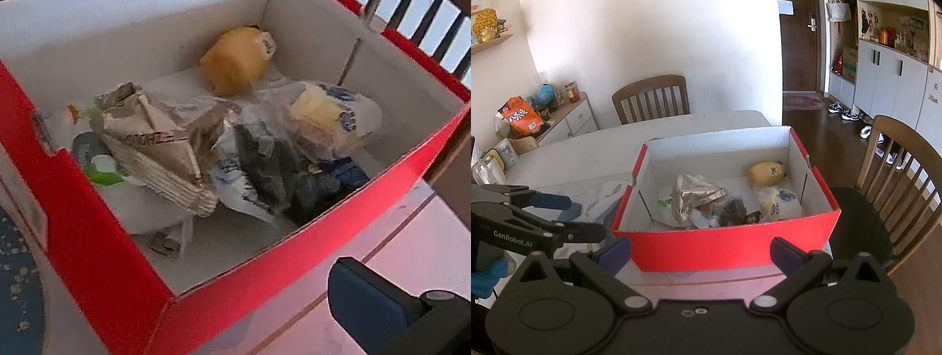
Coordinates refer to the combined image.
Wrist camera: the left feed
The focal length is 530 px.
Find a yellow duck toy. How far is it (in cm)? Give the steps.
Location: (235, 58)
Edges: (209, 88), (266, 31)
Apparent span = √((266 − 209)² + (88 − 31)²) = 81 px
Physical span ≈ 6.7 cm
Depth = focal length × physical span / apparent span = 530 × 6.7 / 81 = 43.8 cm
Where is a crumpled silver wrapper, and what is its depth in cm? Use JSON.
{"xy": [158, 147], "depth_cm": 29.0}
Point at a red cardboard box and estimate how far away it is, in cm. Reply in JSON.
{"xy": [95, 231], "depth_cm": 22.8}
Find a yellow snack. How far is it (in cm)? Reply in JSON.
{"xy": [331, 114], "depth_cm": 35.8}
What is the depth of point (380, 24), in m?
0.38
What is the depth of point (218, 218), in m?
0.35
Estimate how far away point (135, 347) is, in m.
0.24
